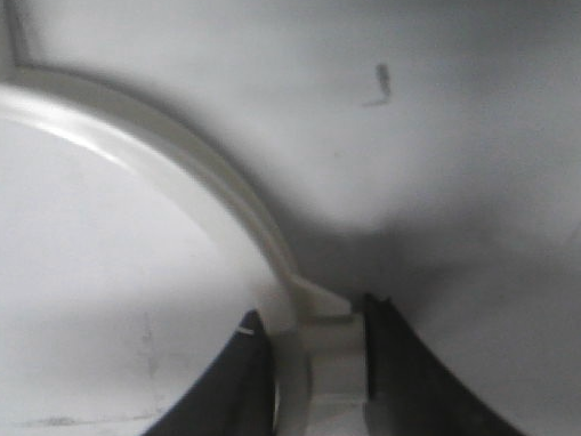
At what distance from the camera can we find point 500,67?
0.109 meters

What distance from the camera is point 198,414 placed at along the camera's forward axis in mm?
78

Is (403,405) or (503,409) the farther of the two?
(503,409)

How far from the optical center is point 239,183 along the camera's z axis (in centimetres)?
11.6

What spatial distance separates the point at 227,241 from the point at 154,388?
45 mm

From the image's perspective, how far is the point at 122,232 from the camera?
122 mm

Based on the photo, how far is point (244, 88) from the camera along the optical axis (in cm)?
11.2

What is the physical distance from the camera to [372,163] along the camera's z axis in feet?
0.380

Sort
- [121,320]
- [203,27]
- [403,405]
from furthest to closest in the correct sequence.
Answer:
[121,320] → [203,27] → [403,405]

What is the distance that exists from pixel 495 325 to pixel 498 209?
2.8 centimetres

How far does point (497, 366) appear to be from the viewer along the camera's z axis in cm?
13.0

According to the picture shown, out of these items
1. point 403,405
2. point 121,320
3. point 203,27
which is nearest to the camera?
point 403,405

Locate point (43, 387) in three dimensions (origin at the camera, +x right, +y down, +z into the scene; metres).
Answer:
(-0.058, 0.040, 0.137)

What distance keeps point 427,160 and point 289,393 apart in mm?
55

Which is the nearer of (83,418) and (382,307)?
(382,307)

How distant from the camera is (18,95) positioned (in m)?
0.109

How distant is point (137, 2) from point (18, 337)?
8.0 cm

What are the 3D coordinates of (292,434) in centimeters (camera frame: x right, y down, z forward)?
(0.1, 4.4, 11.7)

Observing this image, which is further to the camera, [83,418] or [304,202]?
[83,418]

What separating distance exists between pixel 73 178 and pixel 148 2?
39 mm

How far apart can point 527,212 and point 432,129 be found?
0.091ft

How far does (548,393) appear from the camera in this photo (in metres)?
0.131

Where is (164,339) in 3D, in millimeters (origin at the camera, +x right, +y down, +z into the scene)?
(-29, 28, 131)
